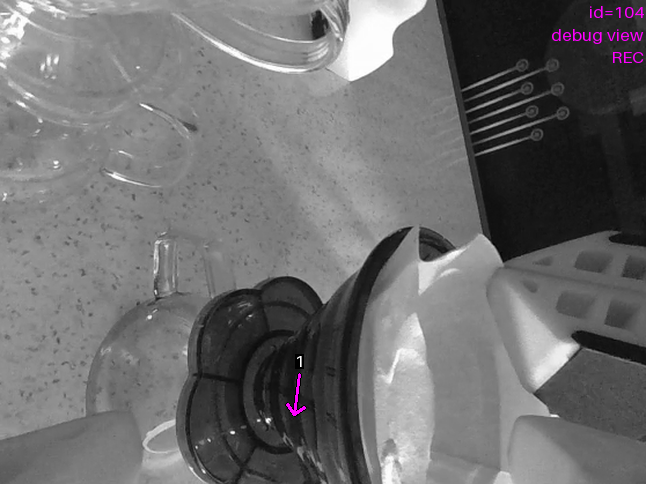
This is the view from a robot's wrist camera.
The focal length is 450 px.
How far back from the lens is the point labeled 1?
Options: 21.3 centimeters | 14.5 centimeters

14.5 centimeters

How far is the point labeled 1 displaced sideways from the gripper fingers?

Left: 0.9 centimeters.

